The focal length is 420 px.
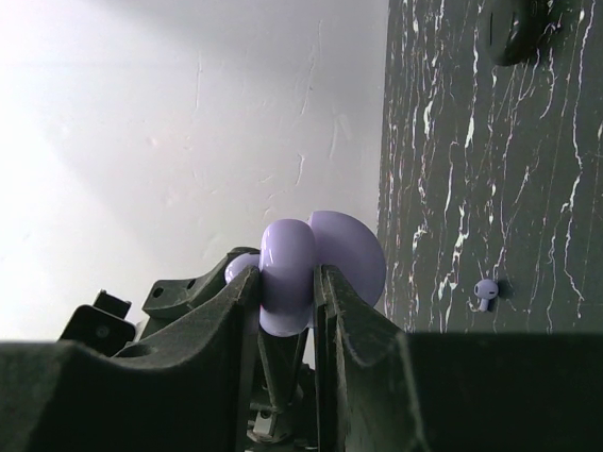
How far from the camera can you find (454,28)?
1.279 ft

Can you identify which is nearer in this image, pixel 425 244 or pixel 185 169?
pixel 425 244

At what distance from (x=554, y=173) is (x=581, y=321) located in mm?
83

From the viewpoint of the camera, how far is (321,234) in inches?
6.35

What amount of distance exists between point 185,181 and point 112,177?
13.3 centimetres

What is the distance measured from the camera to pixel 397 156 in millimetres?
617

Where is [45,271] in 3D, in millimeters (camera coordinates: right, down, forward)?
(-493, 88, 809)

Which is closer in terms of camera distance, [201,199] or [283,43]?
[283,43]

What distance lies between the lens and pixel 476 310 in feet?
1.106

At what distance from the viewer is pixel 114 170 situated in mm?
764

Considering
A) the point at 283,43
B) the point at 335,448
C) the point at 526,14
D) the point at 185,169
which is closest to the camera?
the point at 335,448

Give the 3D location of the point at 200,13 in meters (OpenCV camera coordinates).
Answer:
(-0.170, -0.357, 0.700)

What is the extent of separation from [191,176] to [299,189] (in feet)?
0.650

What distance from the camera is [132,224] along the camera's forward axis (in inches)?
31.10

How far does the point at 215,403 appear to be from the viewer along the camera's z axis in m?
0.068

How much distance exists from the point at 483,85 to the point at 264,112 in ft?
1.551

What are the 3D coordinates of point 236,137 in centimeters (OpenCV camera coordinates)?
(-11.6, -15.8, 75.3)

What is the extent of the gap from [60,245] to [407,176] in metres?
0.654

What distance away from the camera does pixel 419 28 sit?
50.4cm

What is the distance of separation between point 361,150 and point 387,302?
0.907ft

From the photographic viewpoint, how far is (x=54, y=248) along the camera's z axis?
797 millimetres

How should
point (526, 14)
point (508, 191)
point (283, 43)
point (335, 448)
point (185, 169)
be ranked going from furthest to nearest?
point (185, 169) → point (283, 43) → point (508, 191) → point (526, 14) → point (335, 448)

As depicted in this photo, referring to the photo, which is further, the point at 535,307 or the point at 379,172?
the point at 379,172
